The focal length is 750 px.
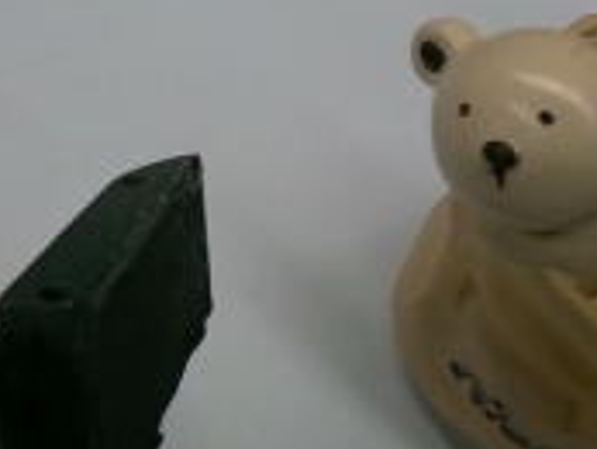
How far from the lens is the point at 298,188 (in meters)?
0.20

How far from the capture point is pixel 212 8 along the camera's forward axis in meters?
0.23

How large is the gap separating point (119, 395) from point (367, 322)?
0.11 meters

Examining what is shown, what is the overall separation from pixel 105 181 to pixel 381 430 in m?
0.09

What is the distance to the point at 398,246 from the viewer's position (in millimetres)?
189

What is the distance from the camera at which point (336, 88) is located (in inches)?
8.41

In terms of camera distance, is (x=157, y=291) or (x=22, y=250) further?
(x=22, y=250)

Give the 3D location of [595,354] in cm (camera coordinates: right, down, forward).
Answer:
(3.9, 1.7, 9.6)

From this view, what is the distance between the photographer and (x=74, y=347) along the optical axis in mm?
70

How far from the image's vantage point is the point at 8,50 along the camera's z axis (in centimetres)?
22.4

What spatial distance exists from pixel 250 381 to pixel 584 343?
0.09 metres

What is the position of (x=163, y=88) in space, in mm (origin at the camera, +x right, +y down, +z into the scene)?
(-37, -39, 216)

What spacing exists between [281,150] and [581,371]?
116 millimetres

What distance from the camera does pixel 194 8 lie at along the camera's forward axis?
9.05 inches

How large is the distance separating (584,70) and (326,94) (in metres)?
0.14

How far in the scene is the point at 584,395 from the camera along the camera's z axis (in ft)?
0.36

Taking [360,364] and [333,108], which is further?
[333,108]

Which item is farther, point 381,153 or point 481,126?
point 381,153

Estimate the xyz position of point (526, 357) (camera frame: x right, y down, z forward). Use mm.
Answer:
(35, 20, 115)

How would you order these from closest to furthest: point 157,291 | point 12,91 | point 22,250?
1. point 157,291
2. point 22,250
3. point 12,91

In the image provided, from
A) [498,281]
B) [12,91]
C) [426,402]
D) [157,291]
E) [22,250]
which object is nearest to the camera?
[157,291]

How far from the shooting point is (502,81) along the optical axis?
3.33 inches

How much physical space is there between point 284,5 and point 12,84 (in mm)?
81
